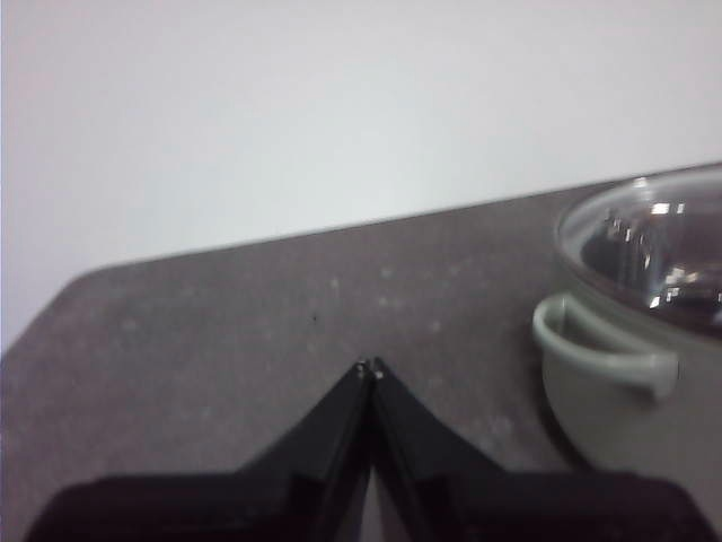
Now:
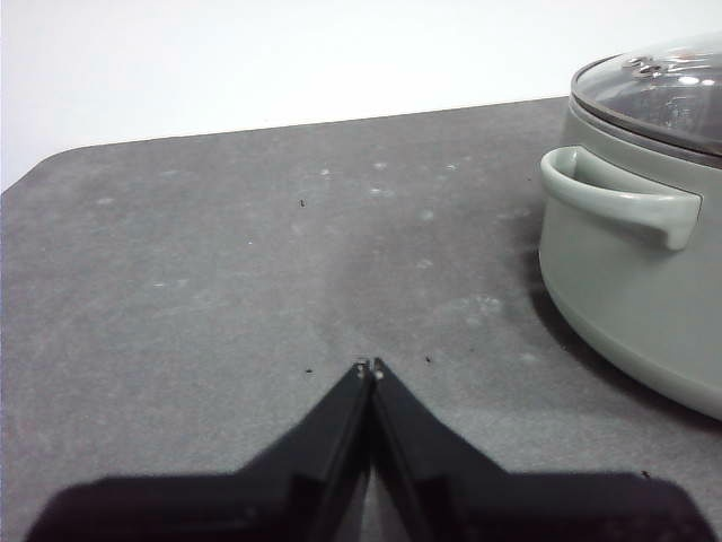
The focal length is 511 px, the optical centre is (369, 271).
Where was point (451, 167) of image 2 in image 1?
[454, 272]
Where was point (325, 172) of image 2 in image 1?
[335, 283]
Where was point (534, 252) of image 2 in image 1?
[539, 367]
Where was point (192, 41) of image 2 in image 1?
[208, 166]
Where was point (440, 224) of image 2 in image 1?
[447, 336]
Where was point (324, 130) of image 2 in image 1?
[331, 237]
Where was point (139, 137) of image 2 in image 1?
[159, 252]
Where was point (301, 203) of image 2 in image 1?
[314, 319]
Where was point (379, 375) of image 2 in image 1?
on the gripper
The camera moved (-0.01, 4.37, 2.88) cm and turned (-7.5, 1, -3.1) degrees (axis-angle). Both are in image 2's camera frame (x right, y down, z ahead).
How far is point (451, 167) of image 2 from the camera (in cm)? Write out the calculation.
In image 1: (454, 272)
Lens distortion: small
Corrected for the turn = (454, 272) rotated by (7.5, -1, 3.1) degrees = (447, 209)
Parallax in y = 209 - 167 = 42 px
Pixels from centre = 209 - 271 = -62 px
Depth = (focal length * move down - pixels from centre * move ahead) / parallax = (511 * 4.37 - (-62) * 2.88) / 42 = (2233.07 - (-178.56)) / 42 = 2411.63 / 42 = 57.4 cm
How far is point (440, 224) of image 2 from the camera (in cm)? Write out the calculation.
In image 1: (447, 336)
Lens distortion: small
Corrected for the turn = (447, 336) rotated by (7.5, -1, 3.1) degrees = (435, 273)
Parallax in y = 273 - 224 = 49 px
Pixels from centre = 273 - 271 = 2 px
Depth = (focal length * move down - pixels from centre * move ahead) / parallax = (511 * 4.37 - 2 * 2.88) / 49 = (2233.07 - 5.76) / 49 = 2227.31 / 49 = 45.5 cm
